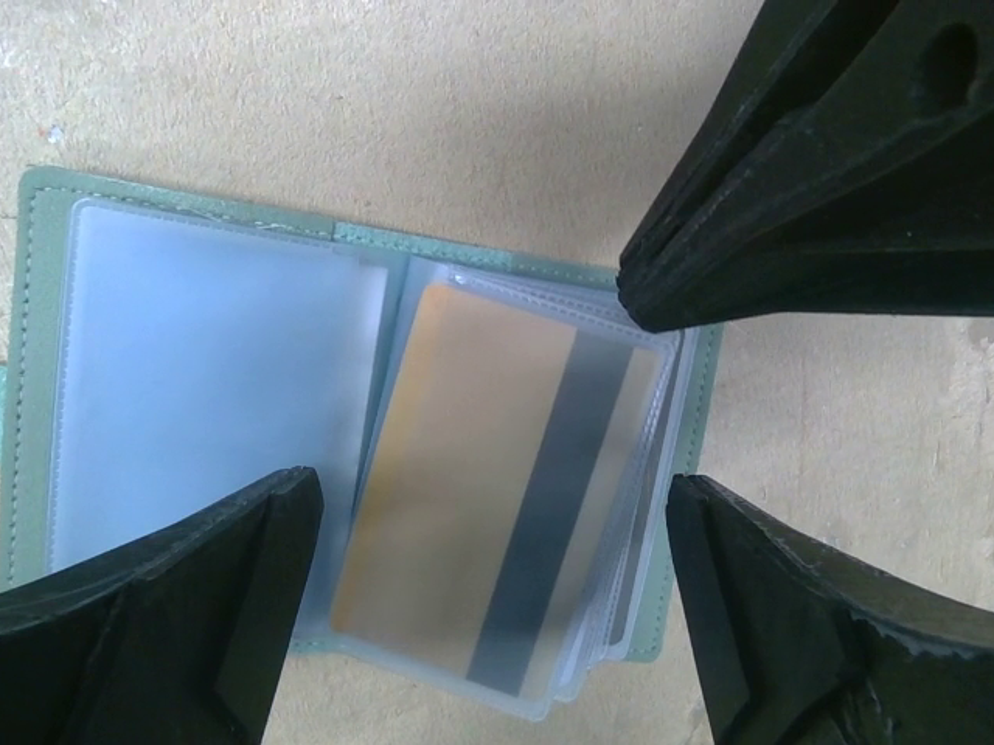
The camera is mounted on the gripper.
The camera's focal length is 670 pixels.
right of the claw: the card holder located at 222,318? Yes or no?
No
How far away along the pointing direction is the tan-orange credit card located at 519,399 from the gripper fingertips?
That'd be 1.5 cm.
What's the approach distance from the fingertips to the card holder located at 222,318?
2.1 cm in the pointing direction.
